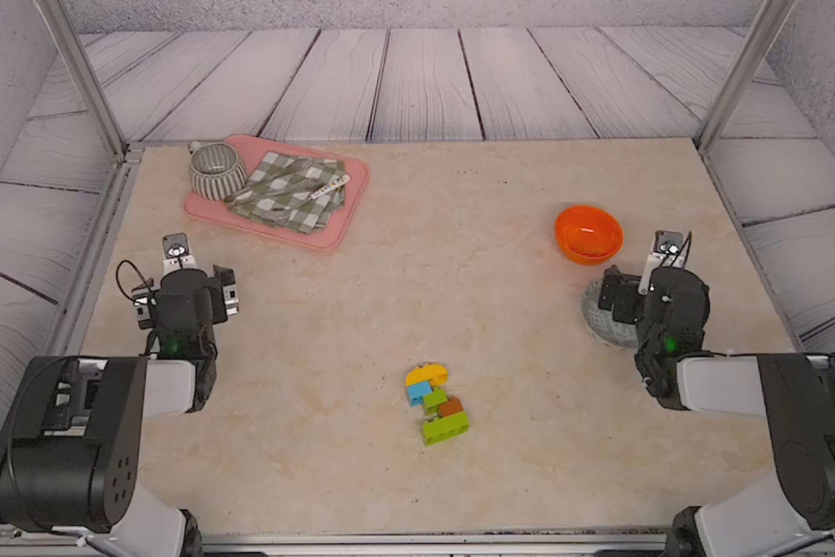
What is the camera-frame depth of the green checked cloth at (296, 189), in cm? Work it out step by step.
True size ≈ 17.9 cm
Edges: (250, 175), (341, 203)
Size in pixels = √((341 - 250)² + (203 - 175)²) = 95 px
Focal length ≈ 620 px
Distance = focal length · true size / size in pixels = 620 · 17.9 / 95 = 116.8 cm
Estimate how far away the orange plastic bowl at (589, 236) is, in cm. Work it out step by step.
True size ≈ 10.7 cm
Edges: (589, 205), (589, 266)
Size in pixels = 266 - 205 = 61 px
Distance = focal length · true size / size in pixels = 620 · 10.7 / 61 = 108.8 cm
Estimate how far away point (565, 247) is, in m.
1.044
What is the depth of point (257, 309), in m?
0.996
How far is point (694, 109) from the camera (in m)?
1.220
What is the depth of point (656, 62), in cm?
113.9
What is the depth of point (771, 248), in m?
1.082
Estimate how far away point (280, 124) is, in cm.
124.1
